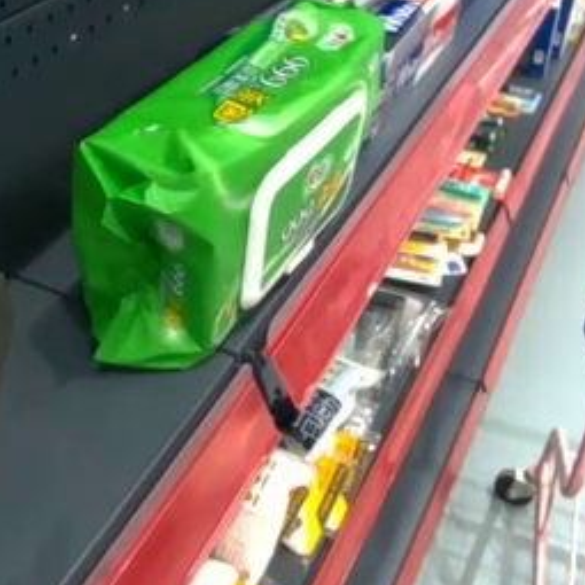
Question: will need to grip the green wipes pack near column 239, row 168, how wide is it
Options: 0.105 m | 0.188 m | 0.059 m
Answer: 0.105 m

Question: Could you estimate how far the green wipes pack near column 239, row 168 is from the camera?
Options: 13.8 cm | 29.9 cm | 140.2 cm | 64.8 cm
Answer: 29.9 cm

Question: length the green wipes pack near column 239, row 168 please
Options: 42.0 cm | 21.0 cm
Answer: 21.0 cm

